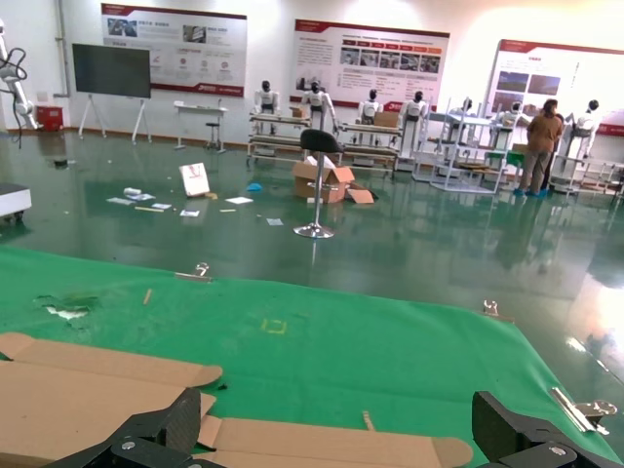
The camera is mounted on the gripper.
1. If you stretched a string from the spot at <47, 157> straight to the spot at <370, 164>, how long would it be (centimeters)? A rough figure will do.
About 421 centimeters apart.
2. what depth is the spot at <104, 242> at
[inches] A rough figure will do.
107 inches.
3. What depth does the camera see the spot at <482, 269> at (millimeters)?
I'd say 2820 millimeters.
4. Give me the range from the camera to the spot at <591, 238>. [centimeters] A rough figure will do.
The depth is 384 centimeters.
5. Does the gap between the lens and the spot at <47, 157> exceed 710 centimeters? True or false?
False.
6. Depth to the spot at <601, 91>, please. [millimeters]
Somewhere near 5297 millimeters.
